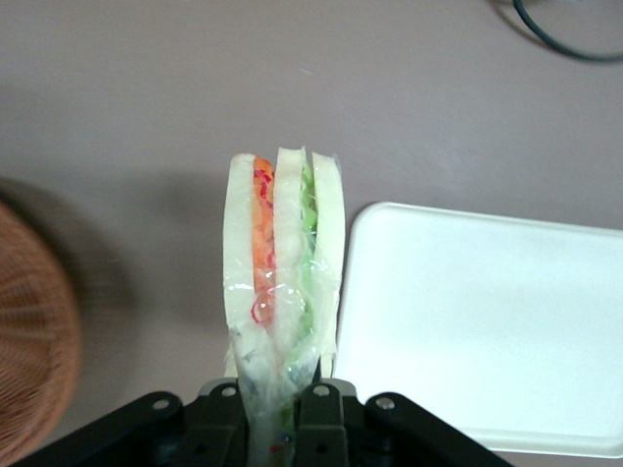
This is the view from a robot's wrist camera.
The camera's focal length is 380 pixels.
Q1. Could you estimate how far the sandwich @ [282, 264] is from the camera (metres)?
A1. From where the picture was taken, the sandwich @ [282, 264] is about 0.126 m away.

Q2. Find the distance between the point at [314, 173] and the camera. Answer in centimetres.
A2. The range from the camera to the point at [314, 173] is 14.5 cm.

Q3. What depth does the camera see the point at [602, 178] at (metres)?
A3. Seen from the camera, the point at [602, 178] lies at a depth of 0.394 m.

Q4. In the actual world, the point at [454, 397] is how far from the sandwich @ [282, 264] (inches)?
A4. The point at [454, 397] and the sandwich @ [282, 264] sit about 15.1 in from each other.

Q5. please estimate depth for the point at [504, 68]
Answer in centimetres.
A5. From where the picture was taken, the point at [504, 68] is about 37.1 cm away.

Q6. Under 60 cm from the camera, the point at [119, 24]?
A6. Yes

